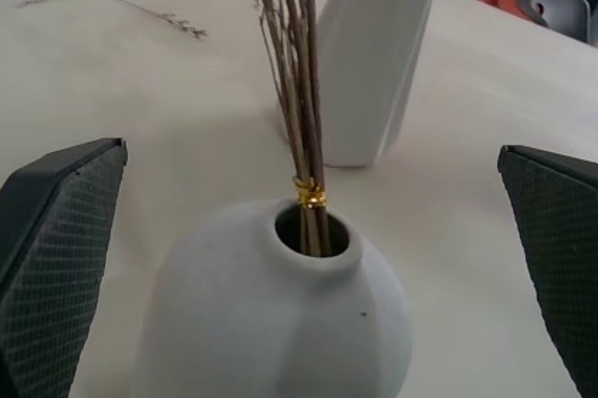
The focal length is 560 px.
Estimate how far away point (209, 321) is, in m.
0.122
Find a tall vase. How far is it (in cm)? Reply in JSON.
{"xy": [273, 356], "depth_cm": 11.8}
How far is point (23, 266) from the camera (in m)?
0.063
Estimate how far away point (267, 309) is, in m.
0.122
